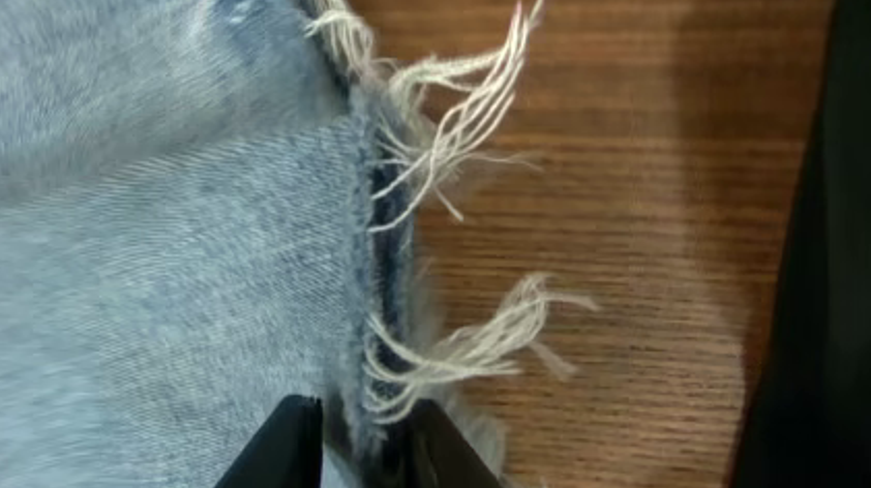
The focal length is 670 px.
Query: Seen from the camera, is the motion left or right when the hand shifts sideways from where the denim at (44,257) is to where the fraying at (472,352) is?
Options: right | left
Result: right
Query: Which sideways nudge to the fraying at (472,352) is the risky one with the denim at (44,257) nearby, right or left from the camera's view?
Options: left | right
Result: left
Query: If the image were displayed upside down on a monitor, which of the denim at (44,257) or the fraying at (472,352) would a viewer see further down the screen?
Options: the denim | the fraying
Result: the denim
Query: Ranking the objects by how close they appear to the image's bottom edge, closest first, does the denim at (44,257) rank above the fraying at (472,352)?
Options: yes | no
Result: no
